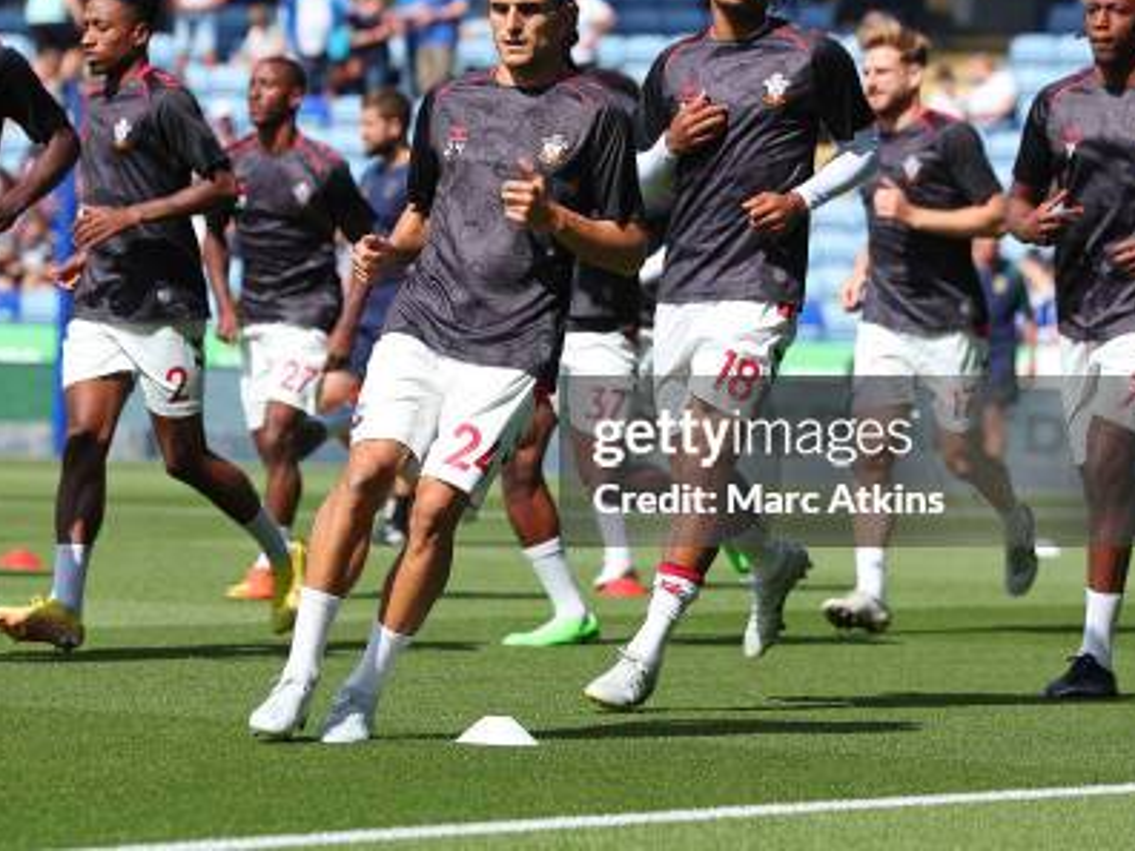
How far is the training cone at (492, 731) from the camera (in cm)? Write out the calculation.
Edges: (455, 738), (536, 738)
Physical size ≈ 22.1 cm
Size in the image = 536 - 455 = 81 px
Focal length ≈ 3640 px
Depth = focal length · physical size / size in the image = 3640 · 22.1 / 81 = 993.1 cm
